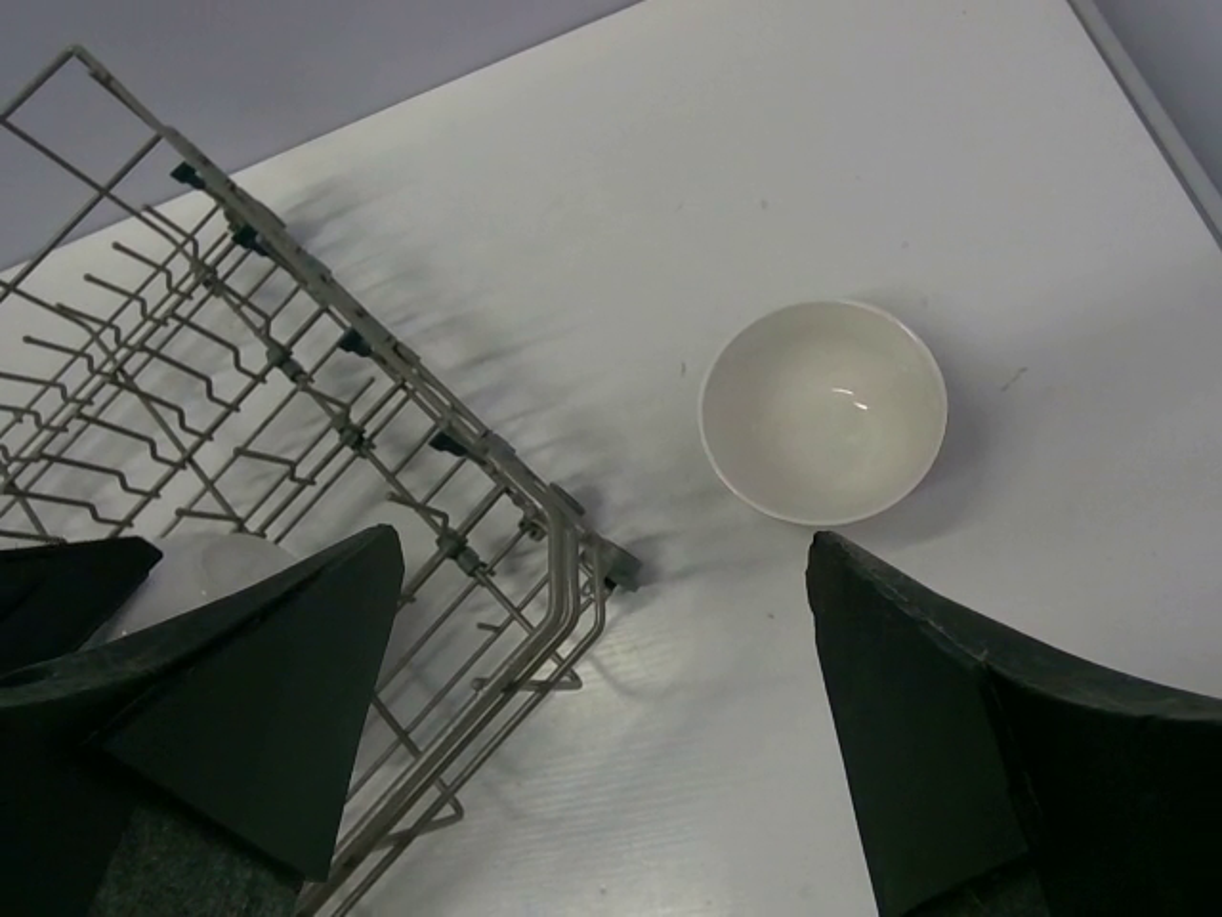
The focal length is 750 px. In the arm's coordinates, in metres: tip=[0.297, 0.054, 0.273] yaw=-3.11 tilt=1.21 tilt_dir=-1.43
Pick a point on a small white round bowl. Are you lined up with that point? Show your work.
Small white round bowl: at (825, 396)
Going straight down, the gripper lands at: (765, 644)
Offset right in the picture ≈ 0.040 m
Offset up in the picture ≈ 0.135 m
Picture right, in the arm's axes = (cos(yaw), sin(yaw)) = (cos(-3.11), sin(-3.11)) = (-1.000, -0.032)
Picture up, in the arm's axes = (-sin(yaw), cos(yaw)) = (0.032, -1.000)
Move = offset right × picture right + offset up × picture up = 0.040 × (-1.000, -0.032) + 0.135 × (0.032, -1.000) = (-0.036, -0.136) m
Goal = tip + move = (0.297, 0.054) + (-0.036, -0.136) = (0.261, -0.082) m
Length of the move = √((-0.036)² + (-0.136)²) = 0.141 m
Lined up (within 0.02 m)? 0.141 ≥ 0.02, so no
